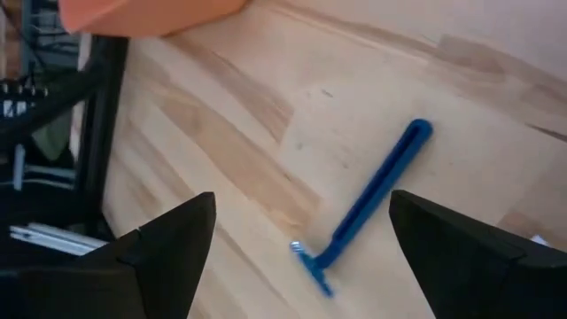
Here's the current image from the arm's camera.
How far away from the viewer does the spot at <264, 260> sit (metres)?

0.223 metres

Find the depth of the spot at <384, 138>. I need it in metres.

0.157 metres

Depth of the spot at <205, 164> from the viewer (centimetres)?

26.7 centimetres

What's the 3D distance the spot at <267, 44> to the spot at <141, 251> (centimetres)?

17.9 centimetres

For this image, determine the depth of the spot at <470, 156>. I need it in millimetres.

131 millimetres

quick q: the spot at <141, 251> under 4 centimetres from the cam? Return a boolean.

false

